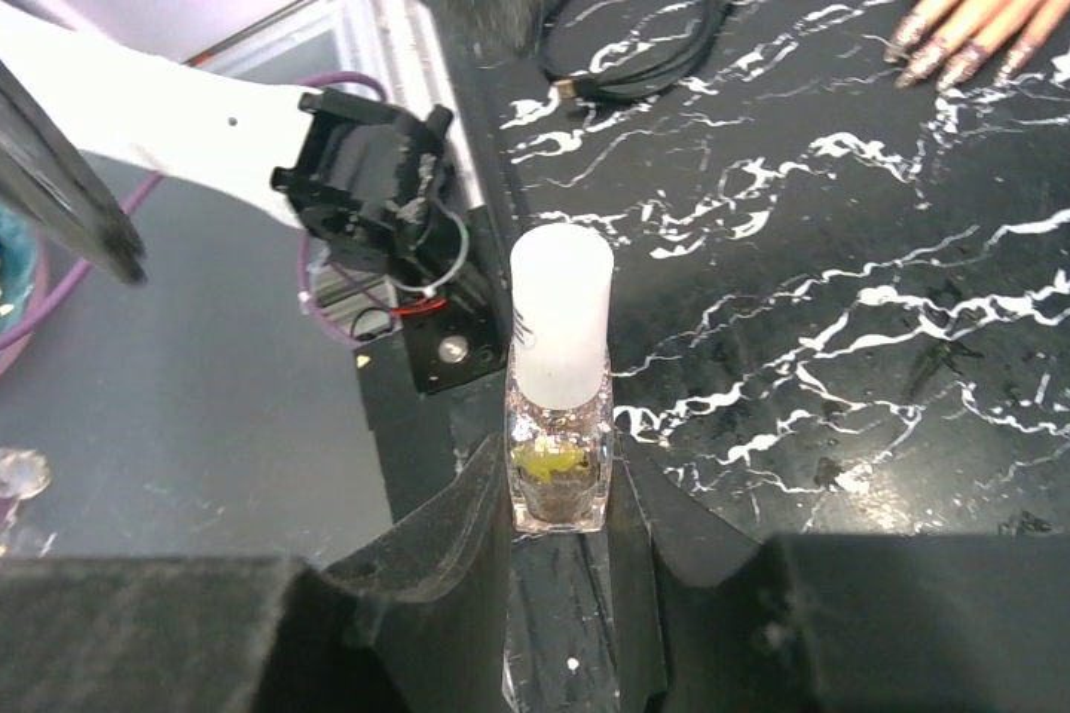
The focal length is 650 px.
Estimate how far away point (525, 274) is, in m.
0.098
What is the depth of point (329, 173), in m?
0.343
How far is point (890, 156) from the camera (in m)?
0.400
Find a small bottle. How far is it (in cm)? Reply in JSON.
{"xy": [559, 400], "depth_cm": 11.5}
